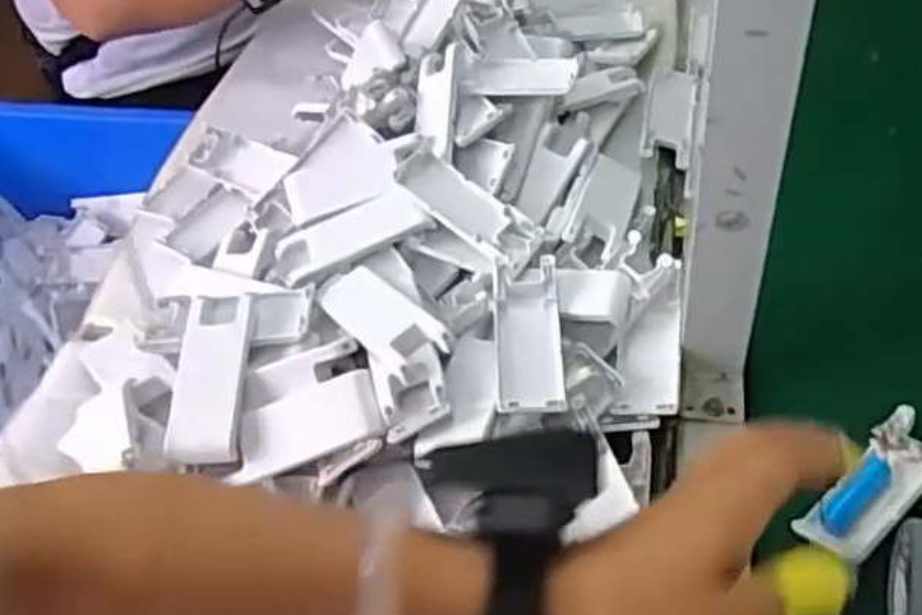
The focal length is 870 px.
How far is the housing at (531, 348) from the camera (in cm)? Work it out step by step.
Endpoints: (527, 269), (536, 415)
True size ≈ 9.0 cm
Size in the image = sqrt((536 - 527)^2 + (415 - 269)^2) = 146 px
Depth = focal length * true size / size in the image = 870 * 9.0 / 146 = 53.6 cm
